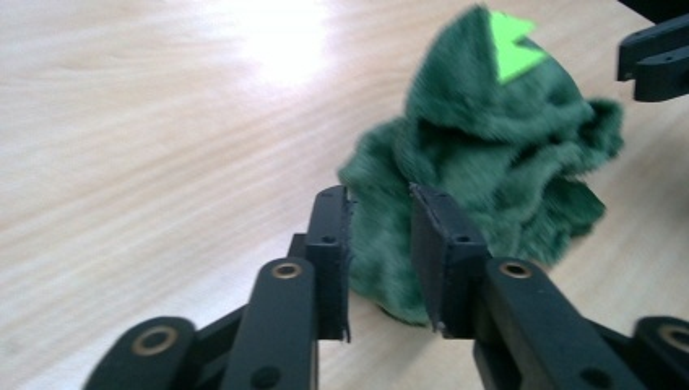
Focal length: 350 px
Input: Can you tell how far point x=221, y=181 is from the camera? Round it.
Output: About 21 centimeters.
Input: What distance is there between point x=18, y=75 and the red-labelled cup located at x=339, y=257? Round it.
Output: Can't see any red-labelled cup.
